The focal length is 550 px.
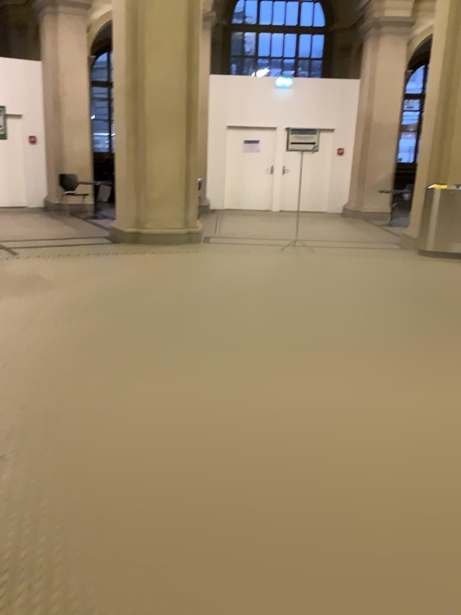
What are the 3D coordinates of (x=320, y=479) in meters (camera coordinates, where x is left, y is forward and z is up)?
(-0.40, 2.43, -0.76)

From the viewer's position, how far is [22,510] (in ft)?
7.00

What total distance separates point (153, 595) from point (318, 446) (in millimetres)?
1182

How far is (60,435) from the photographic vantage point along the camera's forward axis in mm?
2690

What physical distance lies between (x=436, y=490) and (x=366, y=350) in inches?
67.0

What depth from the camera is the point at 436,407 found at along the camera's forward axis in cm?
317

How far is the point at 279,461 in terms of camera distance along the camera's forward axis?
2555mm

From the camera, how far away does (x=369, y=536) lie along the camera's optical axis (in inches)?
81.7

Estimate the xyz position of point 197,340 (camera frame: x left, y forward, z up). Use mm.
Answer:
(249, 4078, -245)

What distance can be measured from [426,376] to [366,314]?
1.34 meters

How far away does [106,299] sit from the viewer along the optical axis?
496cm

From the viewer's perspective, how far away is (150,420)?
2885 mm

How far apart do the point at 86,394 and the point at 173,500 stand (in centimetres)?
111

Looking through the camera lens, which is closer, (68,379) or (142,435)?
(142,435)

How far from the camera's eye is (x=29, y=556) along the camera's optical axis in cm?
189

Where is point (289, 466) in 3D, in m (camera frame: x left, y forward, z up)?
(-0.27, 2.52, -0.73)

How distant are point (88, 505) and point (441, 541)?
1.36 metres

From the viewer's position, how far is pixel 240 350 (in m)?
3.91

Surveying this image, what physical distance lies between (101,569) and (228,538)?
0.46 m
